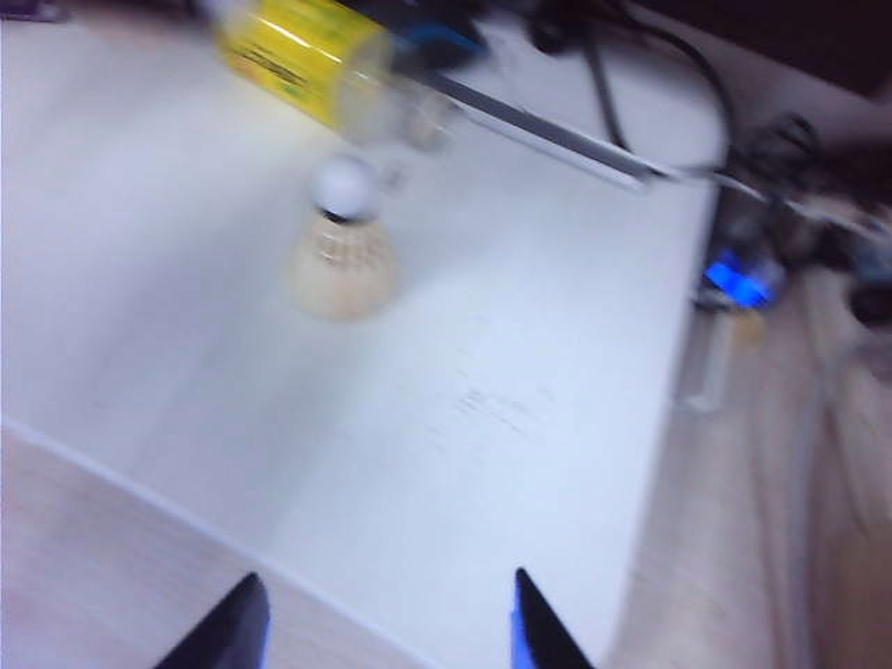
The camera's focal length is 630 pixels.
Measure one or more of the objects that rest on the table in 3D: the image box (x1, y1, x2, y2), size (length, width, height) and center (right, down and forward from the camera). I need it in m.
- shuttlecock: [289, 156, 397, 319]; [0.054, 0.032, 0.082]; [-0.048, -0.042, 0.308] m

